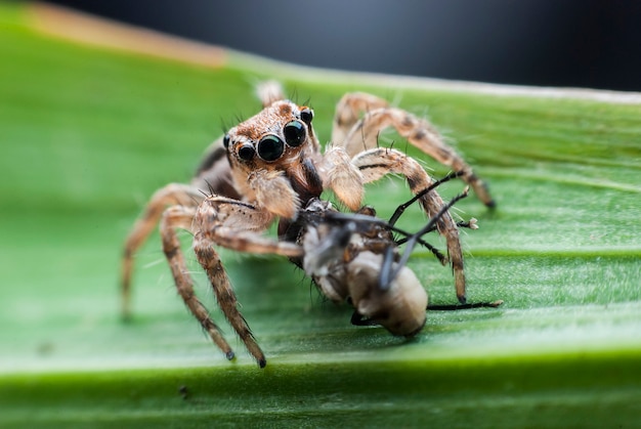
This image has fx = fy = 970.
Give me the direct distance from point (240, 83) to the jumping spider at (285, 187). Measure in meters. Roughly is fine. 0.01 m
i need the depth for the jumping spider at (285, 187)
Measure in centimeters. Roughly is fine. 3 cm
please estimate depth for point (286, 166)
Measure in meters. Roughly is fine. 0.03 m
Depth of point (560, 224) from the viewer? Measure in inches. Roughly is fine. 1 in
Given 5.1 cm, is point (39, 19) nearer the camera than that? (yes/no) yes
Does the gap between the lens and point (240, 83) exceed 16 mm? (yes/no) yes
